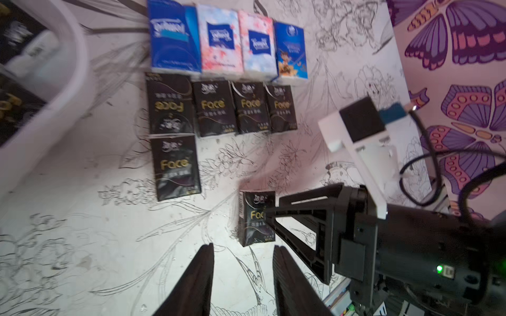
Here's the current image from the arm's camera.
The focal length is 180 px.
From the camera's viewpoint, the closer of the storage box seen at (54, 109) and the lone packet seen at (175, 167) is the storage box.
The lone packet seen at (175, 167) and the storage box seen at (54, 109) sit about four inches from each other.
